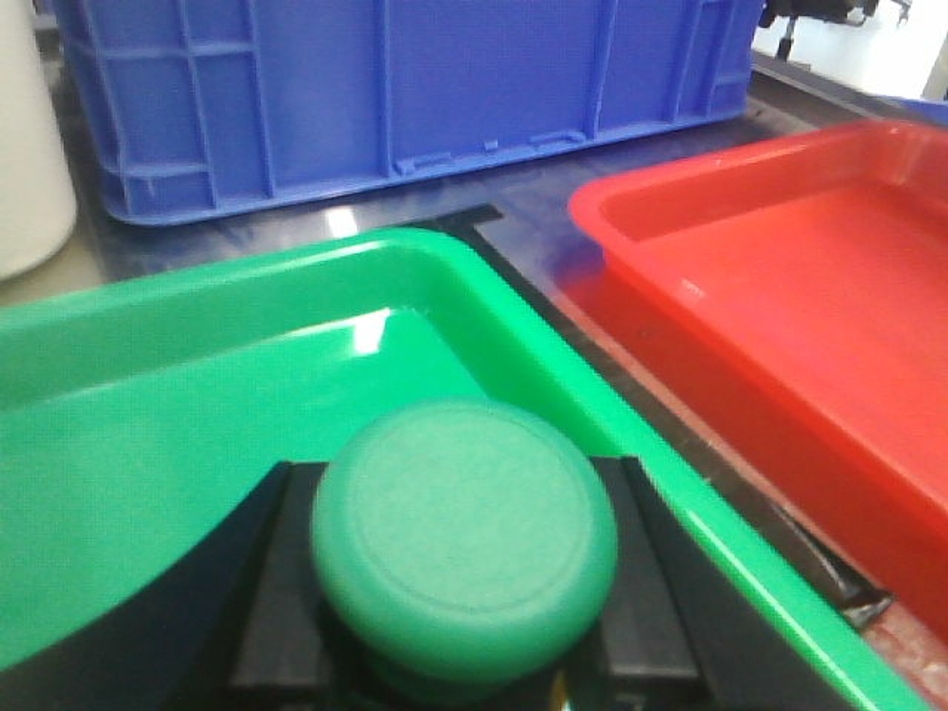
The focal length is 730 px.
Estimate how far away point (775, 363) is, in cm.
25.1
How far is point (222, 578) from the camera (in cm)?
8.3
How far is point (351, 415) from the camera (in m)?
0.266
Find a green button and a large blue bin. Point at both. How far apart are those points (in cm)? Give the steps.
Green button: pixel (465, 525), depth: about 8.5 cm
Large blue bin: pixel (228, 104), depth: about 34.5 cm
Gap across the image: about 16.6 cm
Depth gap = 34.5 - 8.5 = 26.0 cm
Total distance = sqrt(gap across the image^2 + depth gap^2) = sqrt(16.6^2 + 26.0^2) = 30.8 cm
